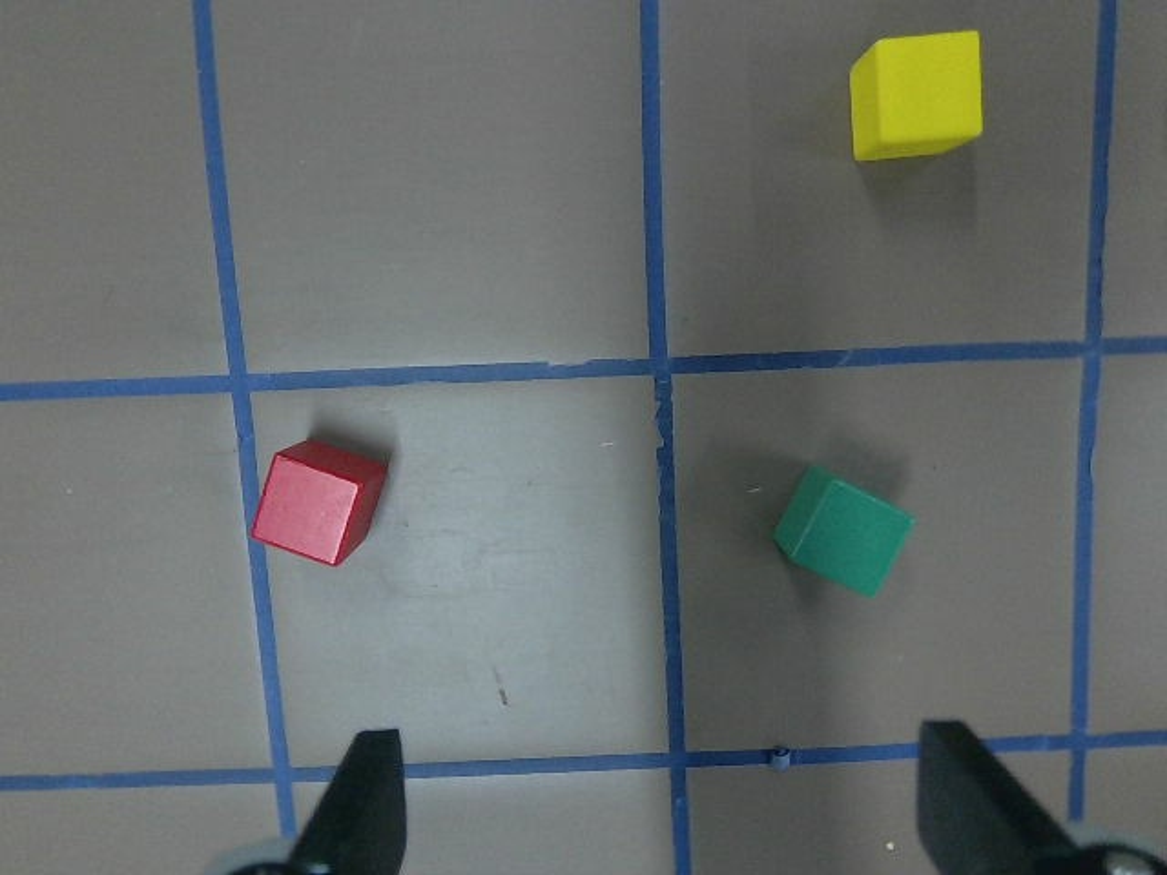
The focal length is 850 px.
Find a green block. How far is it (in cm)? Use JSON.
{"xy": [841, 533], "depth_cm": 43.8}
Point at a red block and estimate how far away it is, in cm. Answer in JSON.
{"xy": [321, 491], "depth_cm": 44.0}
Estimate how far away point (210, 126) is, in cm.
46.0
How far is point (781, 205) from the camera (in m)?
0.463
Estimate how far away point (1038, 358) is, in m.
0.474
